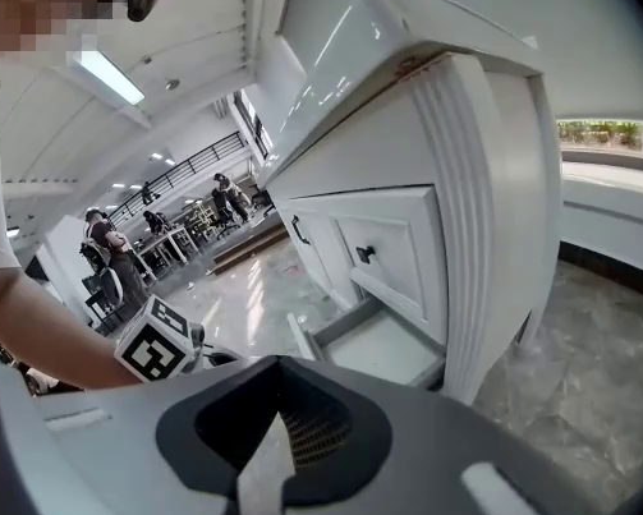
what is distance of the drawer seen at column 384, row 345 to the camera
44.7 cm.
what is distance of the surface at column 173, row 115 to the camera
232.2 cm.
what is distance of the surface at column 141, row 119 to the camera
185.7 cm.
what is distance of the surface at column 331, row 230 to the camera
46.0 cm.
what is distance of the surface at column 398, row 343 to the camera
43.8 cm.
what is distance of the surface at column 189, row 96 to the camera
231.9 cm.
